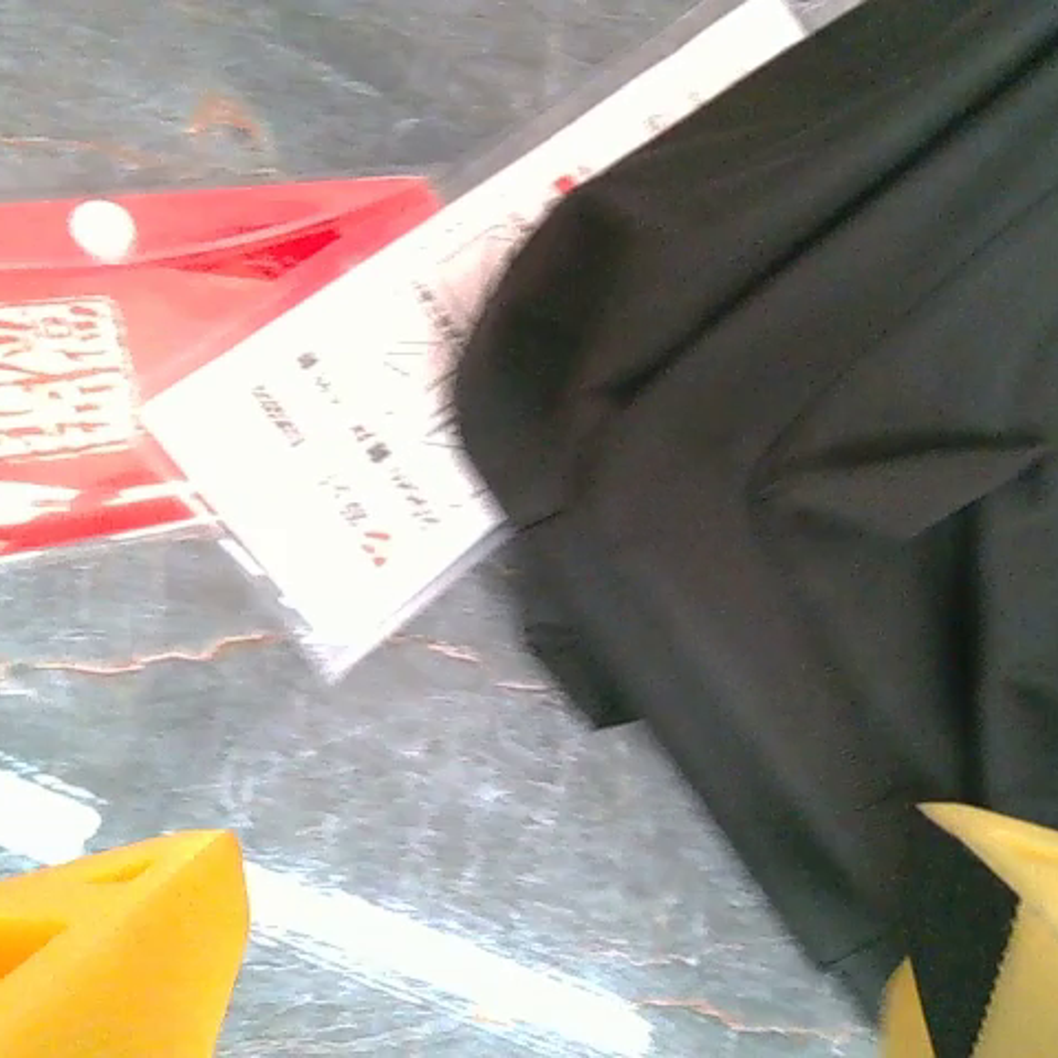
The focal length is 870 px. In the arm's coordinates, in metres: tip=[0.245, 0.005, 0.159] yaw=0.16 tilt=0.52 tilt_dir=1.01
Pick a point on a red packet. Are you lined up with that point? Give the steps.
Red packet: pixel (42, 397)
Where the gripper would land: (379, 625)
Gap right in the image ≈ -0.079 m
Gap up in the image ≈ 0.061 m
Image right, in the arm's axes = (cos(yaw), sin(yaw)) = (cos(0.16), sin(0.16)) = (0.987, 0.159)
Image up, in the arm's axes = (-sin(yaw), cos(yaw)) = (-0.159, 0.987)
Move = gap right * image right + gap up * image up = -0.079 * (0.987, 0.159) + 0.061 * (-0.159, 0.987) = (-0.088, 0.048) m
Goal = tip + move = (0.245, 0.005) + (-0.088, 0.048) = (0.157, 0.053) m
Distance to move = sqrt((-0.088)^2 + 0.048^2) = 0.100 m
Lined up (within 0.02 m)? 0.100 >= 0.02, so no
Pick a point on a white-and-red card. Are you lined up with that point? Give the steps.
White-and-red card: pixel (360, 430)
Where the gripper would land: (379, 625)
Gap right in the image ≈ -0.004 m
Gap up in the image ≈ 0.053 m
Image right, in the arm's axes = (cos(yaw), sin(yaw)) = (cos(0.16), sin(0.16)) = (0.987, 0.159)
Image up, in the arm's axes = (-sin(yaw), cos(yaw)) = (-0.159, 0.987)
Move = gap right * image right + gap up * image up = -0.004 * (0.987, 0.159) + 0.053 * (-0.159, 0.987) = (-0.012, 0.052) m
Goal = tip + move = (0.245, 0.005) + (-0.012, 0.052) = (0.233, 0.057) m
Distance to move = sqrt((-0.012)^2 + 0.052^2) = 0.053 m
Lined up (within 0.02 m)? 0.053 >= 0.02, so no
